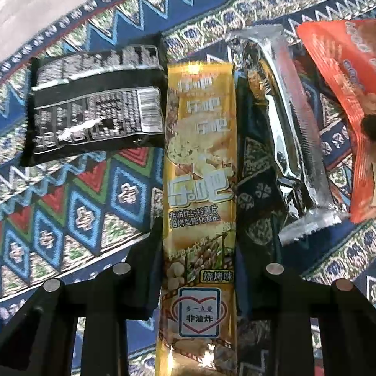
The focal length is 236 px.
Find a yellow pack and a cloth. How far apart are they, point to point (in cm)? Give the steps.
Yellow pack: at (200, 212), depth ~ 10.3 cm
Cloth: at (63, 219), depth ~ 14.5 cm
Difference in the image plane ~ 9.7 cm
Depth difference = 14.5 - 10.3 = 4.2 cm
Straight-line distance = sqrt(difference in the image plane**2 + depth difference**2) = sqrt(9.7**2 + 4.2**2) = 10.6 cm
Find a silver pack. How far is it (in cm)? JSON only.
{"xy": [289, 135], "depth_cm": 13.2}
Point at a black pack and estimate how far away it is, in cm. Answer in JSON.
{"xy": [94, 104], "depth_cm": 13.2}
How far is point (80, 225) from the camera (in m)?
0.145
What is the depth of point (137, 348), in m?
0.124
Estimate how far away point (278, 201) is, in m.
0.148
